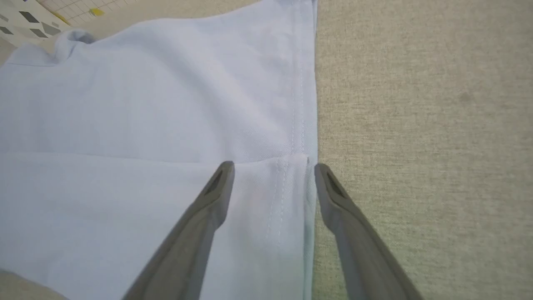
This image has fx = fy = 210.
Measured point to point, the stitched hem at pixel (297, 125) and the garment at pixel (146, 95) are 14.8 centimetres apart.
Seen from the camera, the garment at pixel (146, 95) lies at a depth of 18.9 centimetres.
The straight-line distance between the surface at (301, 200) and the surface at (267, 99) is 7.5 centimetres.
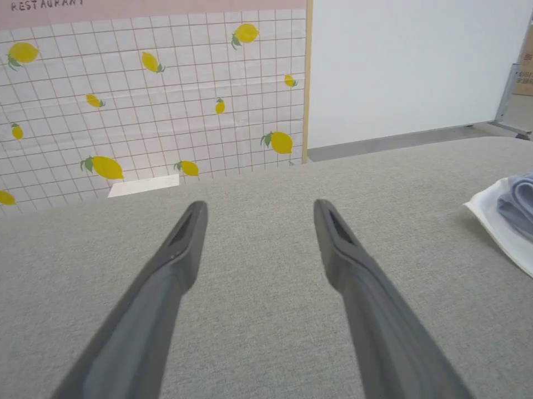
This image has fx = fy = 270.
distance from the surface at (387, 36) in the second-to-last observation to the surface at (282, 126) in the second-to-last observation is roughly 10.0 centimetres
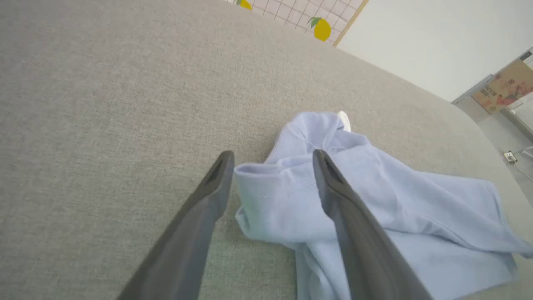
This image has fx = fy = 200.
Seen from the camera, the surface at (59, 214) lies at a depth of 12.7 centimetres.
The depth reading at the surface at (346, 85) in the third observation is 33.1 centimetres.
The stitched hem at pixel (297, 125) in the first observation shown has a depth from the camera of 13.2 centimetres.
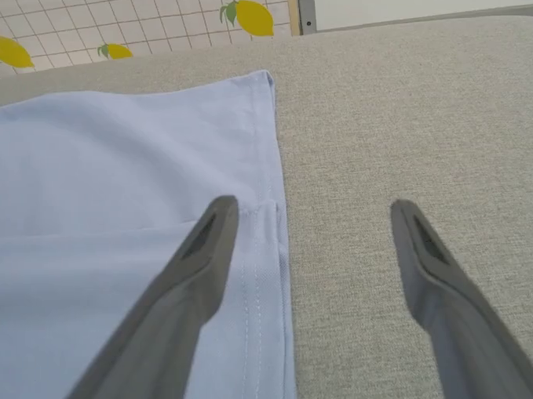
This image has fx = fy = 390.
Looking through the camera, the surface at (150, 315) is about 7.0 centimetres away.
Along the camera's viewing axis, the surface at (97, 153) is 29.5 centimetres out.
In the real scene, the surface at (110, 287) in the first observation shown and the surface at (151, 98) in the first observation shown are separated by 15.1 centimetres, point to point.
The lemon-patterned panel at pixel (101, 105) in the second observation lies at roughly 74.7 centimetres from the camera.
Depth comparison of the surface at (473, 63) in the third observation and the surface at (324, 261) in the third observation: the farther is the surface at (473, 63) in the third observation.
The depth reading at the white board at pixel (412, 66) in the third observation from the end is 115.1 centimetres.
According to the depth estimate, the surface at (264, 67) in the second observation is 82.0 centimetres from the camera.
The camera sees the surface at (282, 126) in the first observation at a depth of 13.5 centimetres.
